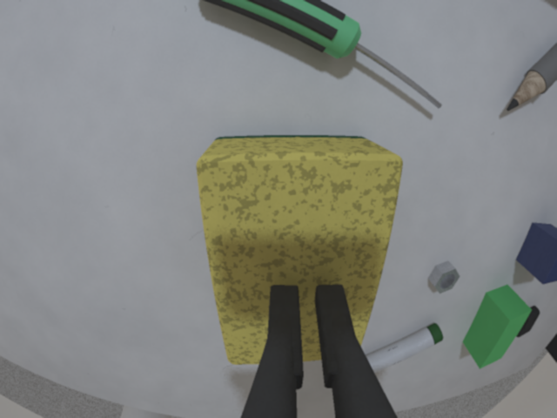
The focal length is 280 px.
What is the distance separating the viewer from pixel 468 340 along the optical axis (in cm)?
20.8

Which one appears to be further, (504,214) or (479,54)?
(504,214)

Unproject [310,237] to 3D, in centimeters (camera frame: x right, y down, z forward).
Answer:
(1.2, 1.1, 10.3)

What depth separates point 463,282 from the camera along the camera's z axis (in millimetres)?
179

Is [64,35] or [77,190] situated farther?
[77,190]

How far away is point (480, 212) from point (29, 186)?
0.297 meters

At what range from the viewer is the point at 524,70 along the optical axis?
113 mm

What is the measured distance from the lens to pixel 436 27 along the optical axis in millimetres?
105

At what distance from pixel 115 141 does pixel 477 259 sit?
0.820ft

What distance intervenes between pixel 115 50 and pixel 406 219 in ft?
0.593

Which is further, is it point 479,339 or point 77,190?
point 479,339

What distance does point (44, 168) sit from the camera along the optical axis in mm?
121

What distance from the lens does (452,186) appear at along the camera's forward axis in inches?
5.66

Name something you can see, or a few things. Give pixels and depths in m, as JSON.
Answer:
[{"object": "marker", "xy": [406, 347], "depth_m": 0.186}, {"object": "plug", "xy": [529, 321], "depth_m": 0.205}, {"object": "block", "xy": [495, 325], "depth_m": 0.172}, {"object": "nut", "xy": [440, 273], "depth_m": 0.160}, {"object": "sponge", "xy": [294, 228], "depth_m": 0.101}, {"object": "screwdriver", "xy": [315, 29], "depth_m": 0.090}]

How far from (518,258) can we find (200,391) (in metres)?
0.313

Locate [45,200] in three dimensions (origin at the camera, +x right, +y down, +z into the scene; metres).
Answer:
(-0.145, -0.005, 0.129)

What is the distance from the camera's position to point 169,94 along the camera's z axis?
114 mm

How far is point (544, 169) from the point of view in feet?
0.471
